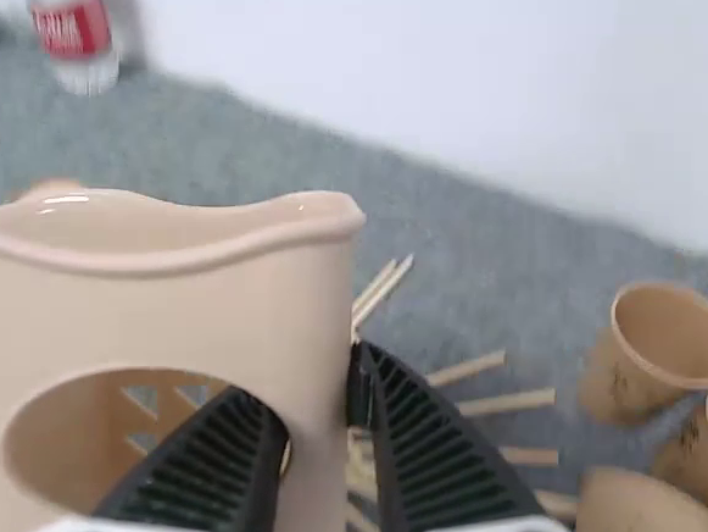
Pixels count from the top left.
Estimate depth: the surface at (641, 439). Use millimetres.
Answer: Maybe 409 mm.
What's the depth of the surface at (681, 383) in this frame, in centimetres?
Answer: Approximately 34.2 cm.
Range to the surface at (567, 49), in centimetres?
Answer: I'd estimate 46.5 cm.
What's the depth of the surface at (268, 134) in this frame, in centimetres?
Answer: Estimated at 61.8 cm.
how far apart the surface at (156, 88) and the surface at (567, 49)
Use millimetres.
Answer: roughly 452 mm
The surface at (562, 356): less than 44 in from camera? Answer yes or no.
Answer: yes
